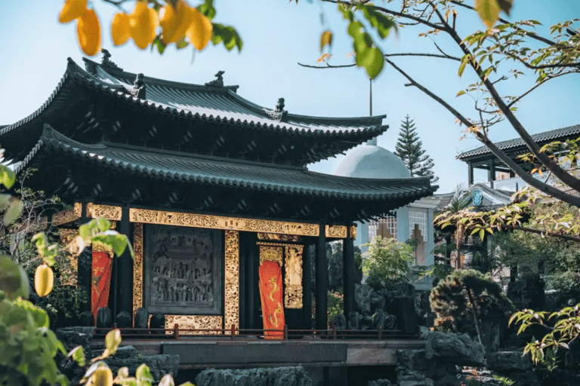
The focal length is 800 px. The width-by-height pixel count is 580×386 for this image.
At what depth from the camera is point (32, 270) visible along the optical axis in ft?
47.2

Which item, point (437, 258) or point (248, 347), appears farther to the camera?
point (437, 258)

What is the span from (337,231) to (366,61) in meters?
17.9

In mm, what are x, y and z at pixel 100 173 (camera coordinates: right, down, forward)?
(-3862, -393, 16266)

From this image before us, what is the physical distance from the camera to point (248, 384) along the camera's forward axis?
15.0 m

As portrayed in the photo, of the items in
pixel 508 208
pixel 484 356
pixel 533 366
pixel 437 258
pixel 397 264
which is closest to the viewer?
pixel 508 208

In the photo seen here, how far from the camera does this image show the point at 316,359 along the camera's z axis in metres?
17.1

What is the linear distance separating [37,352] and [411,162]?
5014cm

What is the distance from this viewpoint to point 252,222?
1869cm

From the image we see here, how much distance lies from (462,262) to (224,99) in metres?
19.6

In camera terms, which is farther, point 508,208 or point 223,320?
point 223,320

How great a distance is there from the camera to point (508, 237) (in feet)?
107

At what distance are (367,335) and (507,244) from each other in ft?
51.2

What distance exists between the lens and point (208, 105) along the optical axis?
812 inches

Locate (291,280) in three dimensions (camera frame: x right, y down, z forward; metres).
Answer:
(0.05, 2.18, 19.70)

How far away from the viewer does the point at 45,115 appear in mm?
18609

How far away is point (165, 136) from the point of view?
18.6 meters

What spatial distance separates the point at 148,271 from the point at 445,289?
12.1 meters

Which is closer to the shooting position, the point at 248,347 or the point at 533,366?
the point at 248,347

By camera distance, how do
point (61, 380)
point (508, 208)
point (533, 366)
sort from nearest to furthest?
point (61, 380) → point (508, 208) → point (533, 366)

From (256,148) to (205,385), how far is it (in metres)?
6.84

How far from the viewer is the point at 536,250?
102ft

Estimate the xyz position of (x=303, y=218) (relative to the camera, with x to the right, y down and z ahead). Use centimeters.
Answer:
(34, 62, 1958)
